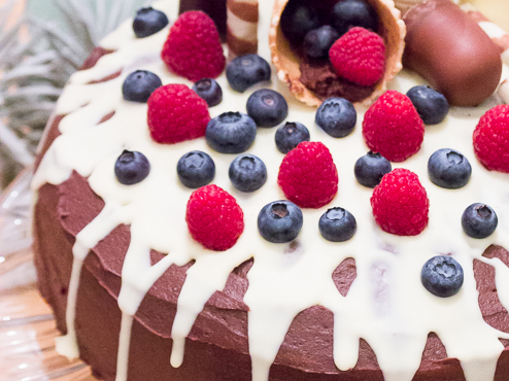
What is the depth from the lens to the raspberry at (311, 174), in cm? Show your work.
Edge pixels: (307, 141), (307, 207)
Actual size across the view ≈ 2.4 cm
Size in pixels = 207 - 141 = 66 px
Focal length ≈ 2780 px
Distance from the camera = focal length * actual size / size in pixels = 2780 * 2.4 / 66 = 101.1 cm
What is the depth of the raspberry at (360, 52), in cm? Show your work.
Edge pixels: (360, 26), (360, 85)
Actual size across the view ≈ 2.2 cm
Size in pixels = 85 - 26 = 59 px
Distance from the camera = focal length * actual size / size in pixels = 2780 * 2.2 / 59 = 103.7 cm
